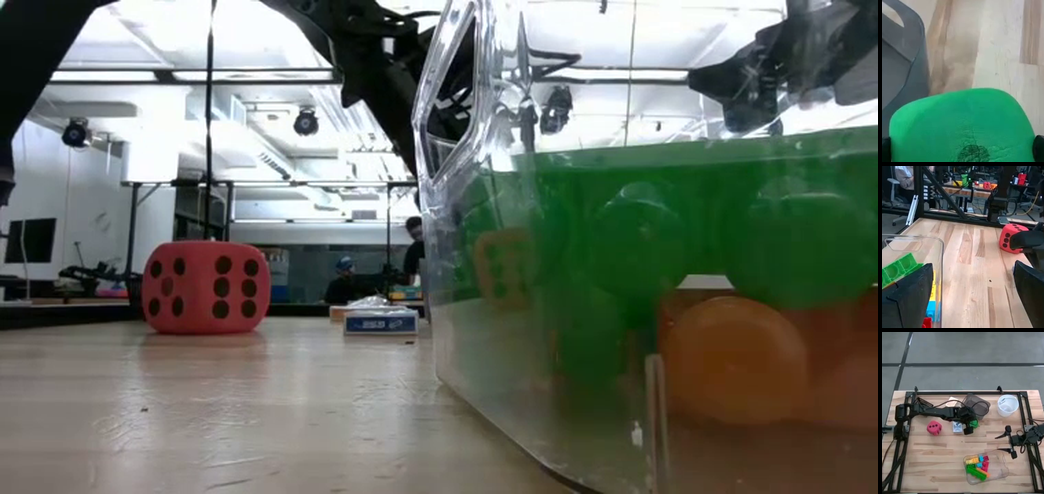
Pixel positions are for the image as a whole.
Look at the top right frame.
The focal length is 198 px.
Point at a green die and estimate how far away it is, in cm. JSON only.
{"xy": [965, 153], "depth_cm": 9.2}
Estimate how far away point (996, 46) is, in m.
0.194
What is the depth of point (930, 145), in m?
0.093
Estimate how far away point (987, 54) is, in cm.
19.2
